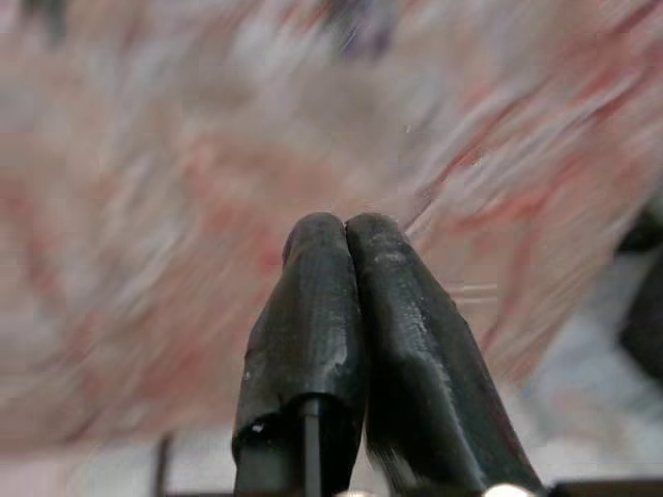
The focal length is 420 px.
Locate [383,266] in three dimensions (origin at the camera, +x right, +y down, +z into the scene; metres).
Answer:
(0.009, 0.004, 0.070)

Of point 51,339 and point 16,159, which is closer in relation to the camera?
point 16,159

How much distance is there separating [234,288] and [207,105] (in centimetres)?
19.0

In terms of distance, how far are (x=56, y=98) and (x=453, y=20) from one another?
0.312 meters

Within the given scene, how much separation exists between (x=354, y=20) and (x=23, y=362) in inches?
18.54

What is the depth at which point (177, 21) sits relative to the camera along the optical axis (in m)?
0.298

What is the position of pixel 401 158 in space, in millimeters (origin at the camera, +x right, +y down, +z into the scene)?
(68, -78, 393)

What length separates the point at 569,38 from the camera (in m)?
0.364

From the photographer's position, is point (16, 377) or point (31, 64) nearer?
point (31, 64)

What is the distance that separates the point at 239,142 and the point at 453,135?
0.644ft

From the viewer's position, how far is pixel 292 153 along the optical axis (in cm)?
37.0

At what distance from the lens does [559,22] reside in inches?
13.92

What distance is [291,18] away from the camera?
0.311 meters

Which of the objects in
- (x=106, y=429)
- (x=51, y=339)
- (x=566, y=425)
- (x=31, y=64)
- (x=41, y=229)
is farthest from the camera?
(x=566, y=425)

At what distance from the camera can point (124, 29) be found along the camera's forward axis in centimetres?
29.4

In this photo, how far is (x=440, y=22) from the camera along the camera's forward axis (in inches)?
13.09

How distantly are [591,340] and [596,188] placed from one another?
37.2cm

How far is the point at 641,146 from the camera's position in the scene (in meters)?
0.444

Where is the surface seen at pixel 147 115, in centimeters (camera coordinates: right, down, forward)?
(-14.3, -10.0, 32.9)

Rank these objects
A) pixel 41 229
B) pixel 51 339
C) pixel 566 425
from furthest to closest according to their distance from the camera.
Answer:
1. pixel 566 425
2. pixel 51 339
3. pixel 41 229

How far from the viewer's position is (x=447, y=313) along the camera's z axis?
6.5 centimetres

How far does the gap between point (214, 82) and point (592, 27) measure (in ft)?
1.073
